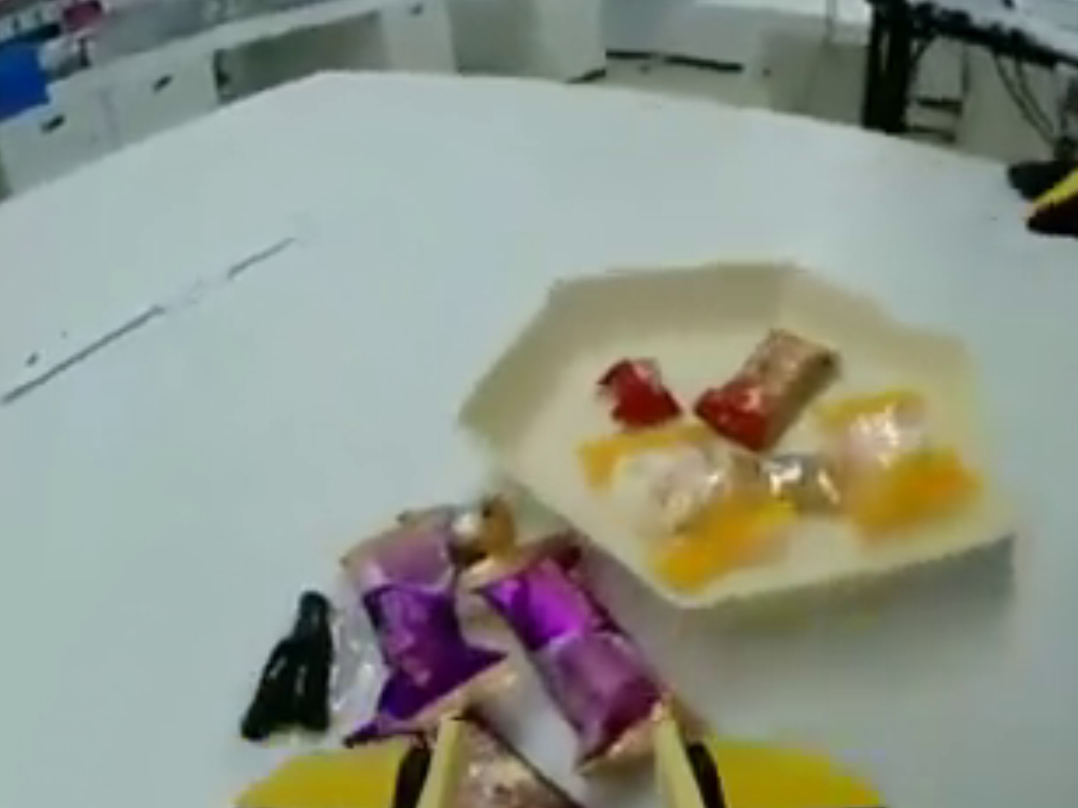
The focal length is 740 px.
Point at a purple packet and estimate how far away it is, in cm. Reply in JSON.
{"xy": [600, 676], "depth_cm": 19.2}
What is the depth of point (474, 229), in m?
0.49
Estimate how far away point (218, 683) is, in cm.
21.3
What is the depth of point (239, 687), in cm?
21.1
